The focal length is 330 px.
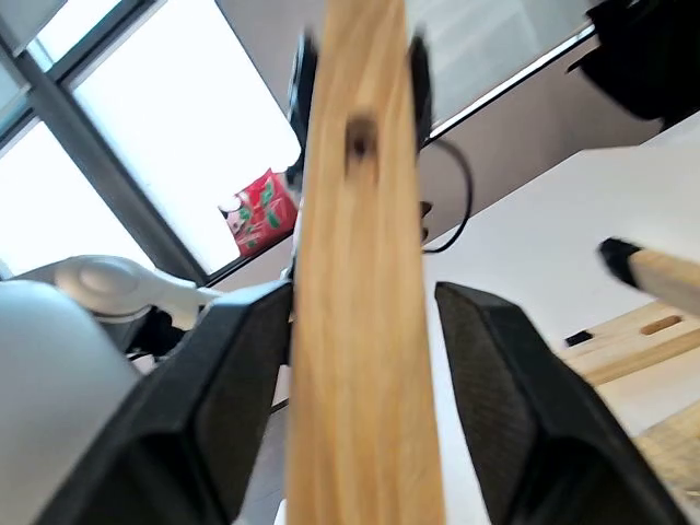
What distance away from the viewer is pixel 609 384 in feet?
0.918

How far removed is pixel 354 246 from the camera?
10.0cm

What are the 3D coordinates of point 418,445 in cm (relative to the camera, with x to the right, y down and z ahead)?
(1.6, 4.1, 8.2)

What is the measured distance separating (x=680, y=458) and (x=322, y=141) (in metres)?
0.265

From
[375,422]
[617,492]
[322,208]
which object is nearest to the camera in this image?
[617,492]

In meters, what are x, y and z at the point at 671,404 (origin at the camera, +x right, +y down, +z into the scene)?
(0.233, 0.092, 0.241)

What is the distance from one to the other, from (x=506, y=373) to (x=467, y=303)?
0.069 ft

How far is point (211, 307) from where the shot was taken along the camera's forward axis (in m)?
0.075

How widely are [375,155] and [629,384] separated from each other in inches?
11.85

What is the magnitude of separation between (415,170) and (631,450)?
0.282 ft

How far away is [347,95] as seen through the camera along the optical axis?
0.369 ft

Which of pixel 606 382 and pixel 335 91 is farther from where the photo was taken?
pixel 606 382

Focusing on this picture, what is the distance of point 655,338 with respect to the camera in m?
0.271

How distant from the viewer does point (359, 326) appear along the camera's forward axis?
0.092 m

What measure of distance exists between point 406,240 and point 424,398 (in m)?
0.045

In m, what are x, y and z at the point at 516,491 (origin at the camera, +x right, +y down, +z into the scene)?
(0.029, 0.039, 0.060)

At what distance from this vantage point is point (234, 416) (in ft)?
0.216

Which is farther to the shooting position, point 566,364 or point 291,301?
point 291,301

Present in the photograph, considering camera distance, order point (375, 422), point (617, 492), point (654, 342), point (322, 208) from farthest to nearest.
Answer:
1. point (654, 342)
2. point (322, 208)
3. point (375, 422)
4. point (617, 492)

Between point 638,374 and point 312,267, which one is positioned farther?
point 638,374

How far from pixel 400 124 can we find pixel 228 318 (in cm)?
8.1

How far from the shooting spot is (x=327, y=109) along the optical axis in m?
0.111

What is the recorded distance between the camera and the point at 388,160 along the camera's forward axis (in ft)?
0.346
